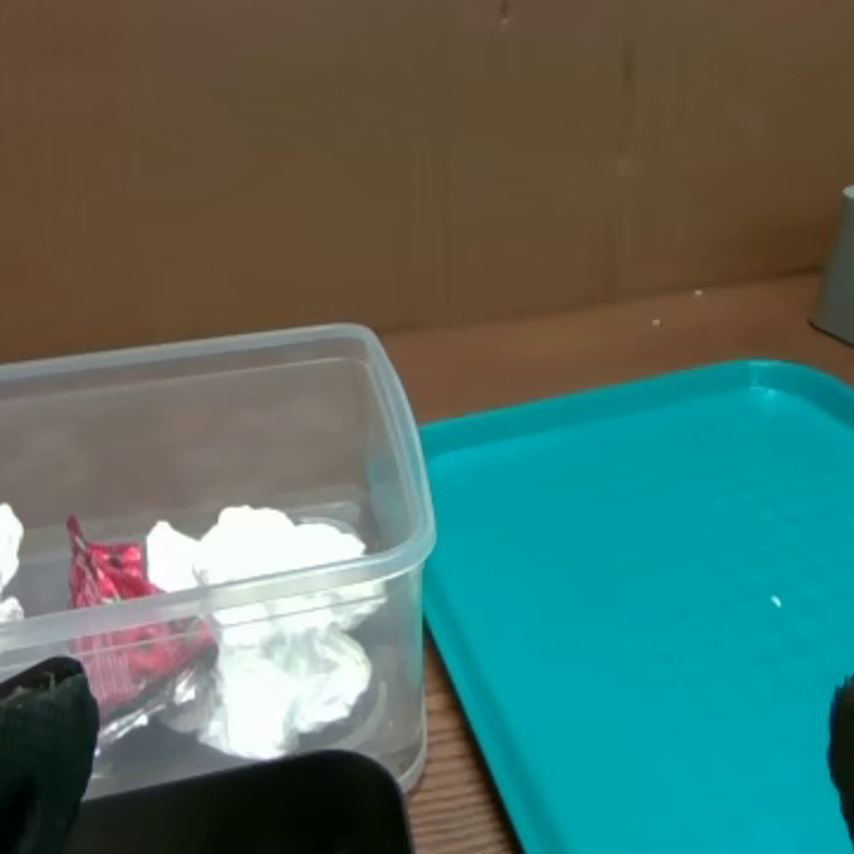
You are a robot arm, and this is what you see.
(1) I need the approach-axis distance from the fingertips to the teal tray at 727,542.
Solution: about 245 millimetres
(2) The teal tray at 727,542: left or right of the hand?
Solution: right
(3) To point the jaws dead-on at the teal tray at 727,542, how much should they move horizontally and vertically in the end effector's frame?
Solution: right by 128 millimetres, down by 144 millimetres
